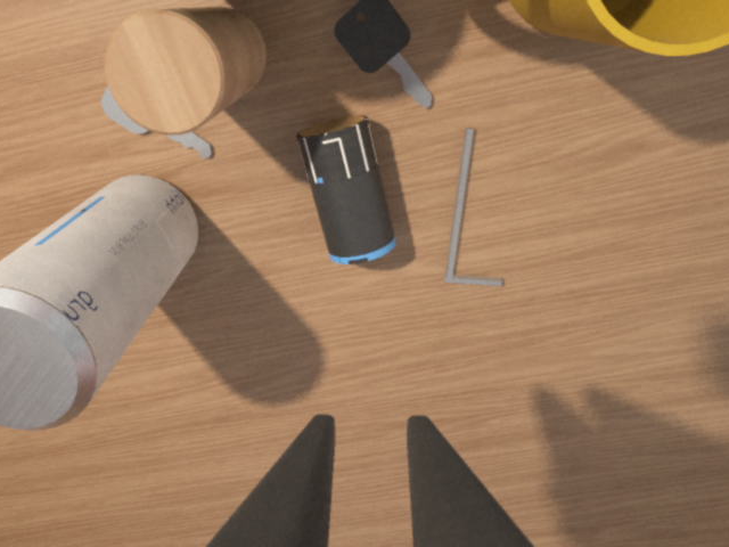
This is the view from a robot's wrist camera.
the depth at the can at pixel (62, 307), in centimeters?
18.2 centimeters or so.

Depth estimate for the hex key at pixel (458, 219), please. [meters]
0.299 meters or so.

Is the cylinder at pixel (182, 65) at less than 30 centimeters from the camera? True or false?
true

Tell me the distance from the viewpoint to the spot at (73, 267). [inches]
7.8 inches or so.

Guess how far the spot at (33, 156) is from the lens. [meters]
The depth is 0.292 meters.

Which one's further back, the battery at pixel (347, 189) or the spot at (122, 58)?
It would be the battery at pixel (347, 189).

